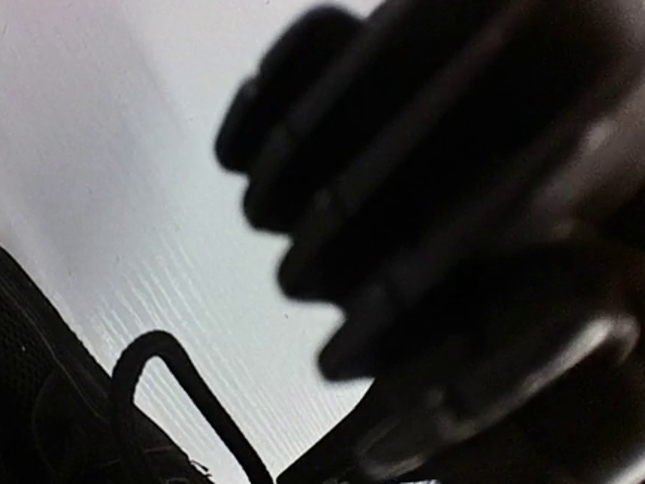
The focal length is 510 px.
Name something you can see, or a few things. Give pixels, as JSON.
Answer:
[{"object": "lace", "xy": [179, 372]}]

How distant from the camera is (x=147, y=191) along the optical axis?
191 millimetres

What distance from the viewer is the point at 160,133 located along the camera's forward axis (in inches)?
7.73

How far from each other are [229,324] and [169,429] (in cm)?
5.5

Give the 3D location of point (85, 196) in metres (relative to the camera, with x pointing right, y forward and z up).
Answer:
(-0.085, 0.168, 0.017)

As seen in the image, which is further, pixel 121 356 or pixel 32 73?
pixel 121 356

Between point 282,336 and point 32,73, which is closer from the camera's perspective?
point 32,73

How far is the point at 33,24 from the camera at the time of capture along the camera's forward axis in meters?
0.149

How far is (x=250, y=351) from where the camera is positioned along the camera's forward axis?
236mm

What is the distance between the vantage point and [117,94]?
0.179m

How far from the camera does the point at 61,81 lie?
0.159 m

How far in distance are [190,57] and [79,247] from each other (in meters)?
0.099

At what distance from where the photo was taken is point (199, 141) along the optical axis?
0.214 metres

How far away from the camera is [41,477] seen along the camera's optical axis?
0.081m

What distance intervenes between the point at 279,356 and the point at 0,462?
0.592 ft

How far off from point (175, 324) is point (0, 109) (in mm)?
109

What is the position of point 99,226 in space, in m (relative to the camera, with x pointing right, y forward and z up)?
(-0.081, 0.173, 0.006)

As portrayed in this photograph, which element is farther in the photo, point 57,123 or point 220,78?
point 220,78
